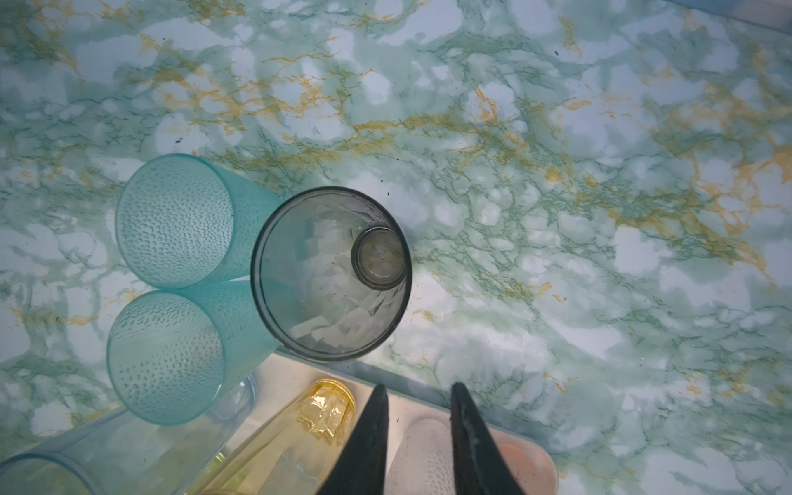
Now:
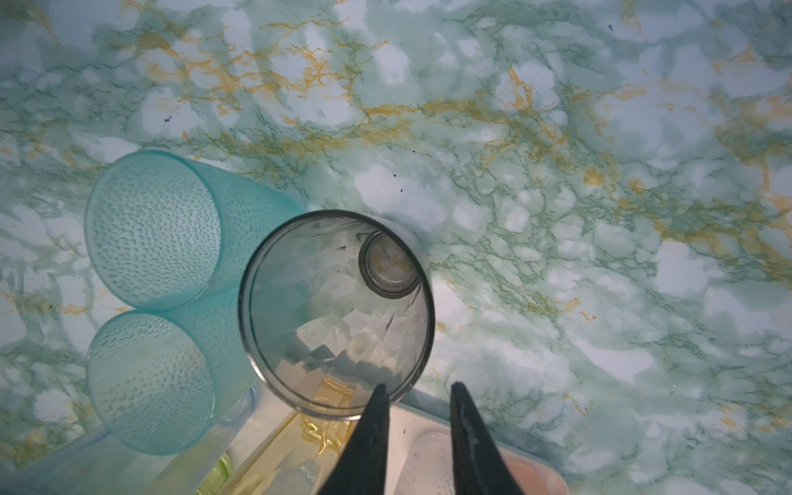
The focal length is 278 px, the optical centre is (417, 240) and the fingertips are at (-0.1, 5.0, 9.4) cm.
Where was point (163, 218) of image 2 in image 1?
[178, 218]
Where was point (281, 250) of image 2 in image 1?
[286, 229]
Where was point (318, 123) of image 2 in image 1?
[313, 138]
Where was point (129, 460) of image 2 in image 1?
[142, 436]
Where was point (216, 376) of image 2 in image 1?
[226, 350]
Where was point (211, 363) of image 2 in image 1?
[222, 335]
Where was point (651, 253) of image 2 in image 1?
[609, 238]
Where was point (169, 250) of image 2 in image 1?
[182, 246]
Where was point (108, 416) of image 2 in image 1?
[125, 392]
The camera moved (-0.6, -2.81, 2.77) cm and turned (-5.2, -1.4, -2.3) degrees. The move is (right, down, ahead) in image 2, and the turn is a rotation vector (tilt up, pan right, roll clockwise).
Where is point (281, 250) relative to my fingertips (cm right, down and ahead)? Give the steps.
In image 1: (286, 229)
Lens distortion: small
Without the rotation = (286, 229) rotated by (5.2, 1.4, 2.3) degrees = (294, 199)
Shift in y = 199 - 250 = -51 px
Pixels from centre = 199 - 240 = -41 px
Depth = (focal length * move down - pixels from centre * move ahead) / shift = (278 * (-2.81) - (-41) * 2.77) / (-51) = (-781.18 - (-113.57)) / (-51) = -667.61 / (-51) = 13.1 cm
Right of the camera = (x - centre x) * depth / focal length = (281 - 417) * 13.1 / 278 = -6.4 cm
Down from the camera = (y - centre y) * depth / focal length = (250 - 240) * 13.1 / 278 = 0.5 cm
From the fingertips = (right, down, depth) - fingertips = (-6.4, 0.5, 13.1) - (-0.1, 5.0, 9.4) = (-6.3, -4.5, 3.7) cm
If I closed now, would that point be between the fingertips? no
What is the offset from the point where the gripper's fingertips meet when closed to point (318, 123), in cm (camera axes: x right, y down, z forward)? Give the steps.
In image 1: (313, 138)
Lens distortion: small, but non-square pixels can throw off triangulation
Estimated depth ≈ 24.7 cm
Right of the camera ≈ -8.9 cm
Down from the camera ≈ -9.8 cm
From the fingertips = (right, down, depth) - fingertips = (-8.9, -9.8, 24.7) - (-0.1, 5.0, 9.4) = (-8.8, -14.8, 15.3) cm
If I closed now, would that point be between the fingertips? no
